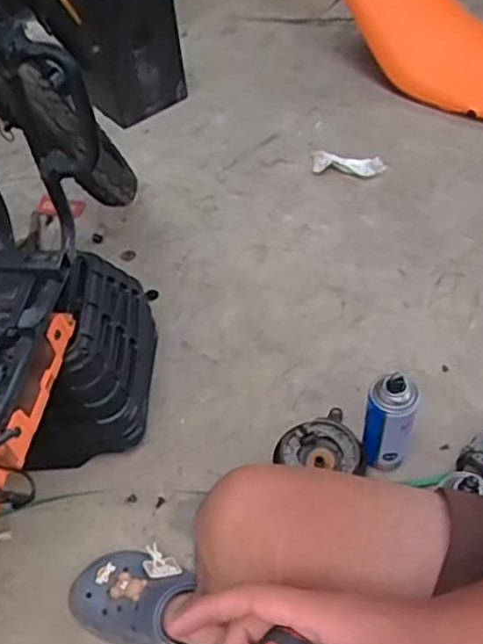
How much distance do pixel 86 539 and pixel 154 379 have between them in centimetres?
27.8

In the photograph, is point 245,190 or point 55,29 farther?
point 245,190

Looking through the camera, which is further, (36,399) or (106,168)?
(106,168)

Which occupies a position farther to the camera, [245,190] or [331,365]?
[245,190]

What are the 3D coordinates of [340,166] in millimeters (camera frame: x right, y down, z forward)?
(208, -322, 1420)

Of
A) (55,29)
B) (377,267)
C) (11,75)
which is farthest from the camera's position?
(377,267)

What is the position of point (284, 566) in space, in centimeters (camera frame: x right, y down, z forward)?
(2.7, 15.0, 39.4)

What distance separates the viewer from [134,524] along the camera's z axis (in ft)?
2.953

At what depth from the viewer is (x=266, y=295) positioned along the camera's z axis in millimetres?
1178

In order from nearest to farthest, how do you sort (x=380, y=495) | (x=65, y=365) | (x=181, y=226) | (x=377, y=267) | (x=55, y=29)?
(x=380, y=495) < (x=65, y=365) < (x=55, y=29) < (x=377, y=267) < (x=181, y=226)

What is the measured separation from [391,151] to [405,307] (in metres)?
0.420

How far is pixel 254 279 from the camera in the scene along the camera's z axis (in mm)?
1216

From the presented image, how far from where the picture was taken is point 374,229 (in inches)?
50.35

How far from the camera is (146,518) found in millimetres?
905

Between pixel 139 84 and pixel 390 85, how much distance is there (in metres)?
0.582

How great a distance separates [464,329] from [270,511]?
0.796 meters

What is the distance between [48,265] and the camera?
0.822m

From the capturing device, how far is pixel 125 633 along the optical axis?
76.3 cm

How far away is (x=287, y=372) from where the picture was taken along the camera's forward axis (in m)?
1.061

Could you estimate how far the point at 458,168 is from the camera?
1.388m

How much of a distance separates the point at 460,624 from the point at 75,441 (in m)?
0.698

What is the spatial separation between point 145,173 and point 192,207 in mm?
137

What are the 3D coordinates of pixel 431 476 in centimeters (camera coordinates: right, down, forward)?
(26.8, 21.8, 91.0)
